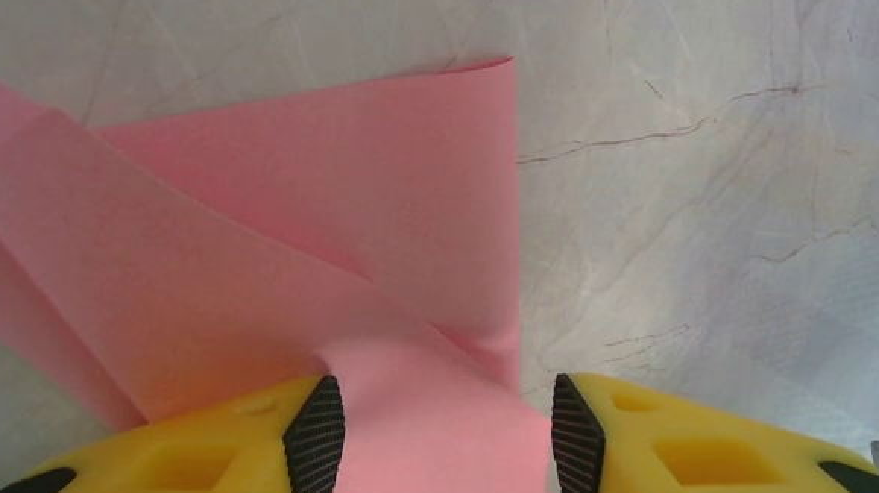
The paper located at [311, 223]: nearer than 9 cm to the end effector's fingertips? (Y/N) Y
